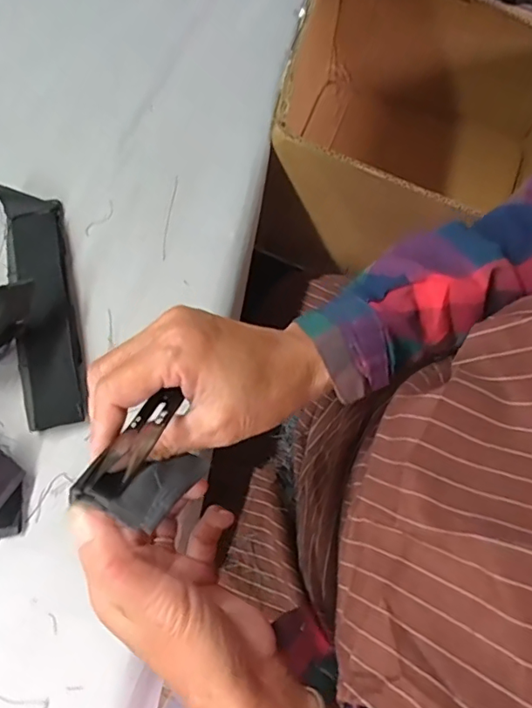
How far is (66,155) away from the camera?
0.487m

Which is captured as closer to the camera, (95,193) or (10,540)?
(10,540)

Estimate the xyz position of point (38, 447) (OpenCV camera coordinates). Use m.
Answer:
(-0.182, 0.076, 0.422)

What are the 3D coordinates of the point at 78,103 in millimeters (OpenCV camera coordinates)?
(-176, -232, 505)

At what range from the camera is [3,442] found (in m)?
0.419

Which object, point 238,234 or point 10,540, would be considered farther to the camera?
point 238,234

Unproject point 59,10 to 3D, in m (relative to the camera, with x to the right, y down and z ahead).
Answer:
(-0.200, -0.330, 0.526)

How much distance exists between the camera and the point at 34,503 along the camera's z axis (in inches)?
16.20

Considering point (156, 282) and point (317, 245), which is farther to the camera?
point (317, 245)

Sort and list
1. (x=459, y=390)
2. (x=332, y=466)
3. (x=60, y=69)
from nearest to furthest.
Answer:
(x=459, y=390), (x=332, y=466), (x=60, y=69)

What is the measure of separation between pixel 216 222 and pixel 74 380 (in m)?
0.179

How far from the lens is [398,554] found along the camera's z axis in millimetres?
238

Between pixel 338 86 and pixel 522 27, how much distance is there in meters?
0.325

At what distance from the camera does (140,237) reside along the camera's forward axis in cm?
46.5

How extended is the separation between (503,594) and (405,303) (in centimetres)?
16.1

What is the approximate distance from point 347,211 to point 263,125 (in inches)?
4.47

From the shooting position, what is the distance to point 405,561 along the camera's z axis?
234mm

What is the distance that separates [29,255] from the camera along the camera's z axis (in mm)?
446

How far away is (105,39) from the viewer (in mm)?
525

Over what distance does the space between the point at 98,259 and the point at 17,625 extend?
0.968 ft

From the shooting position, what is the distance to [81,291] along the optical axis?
0.454 meters

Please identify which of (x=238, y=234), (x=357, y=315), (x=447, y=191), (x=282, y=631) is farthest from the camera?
(x=447, y=191)

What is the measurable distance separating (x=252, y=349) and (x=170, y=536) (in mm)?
125
